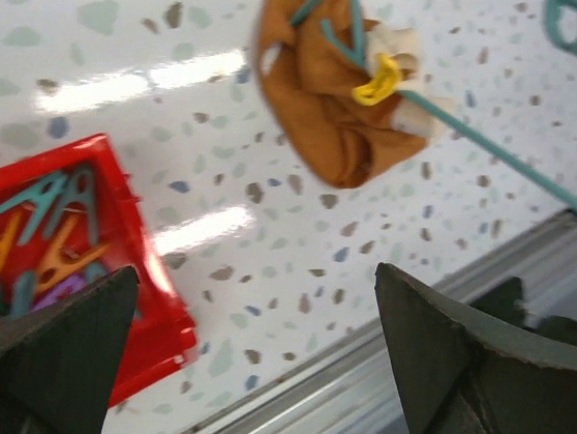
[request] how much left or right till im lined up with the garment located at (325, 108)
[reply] right 5.2 centimeters
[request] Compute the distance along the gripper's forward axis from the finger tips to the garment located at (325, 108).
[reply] 23.0 centimeters
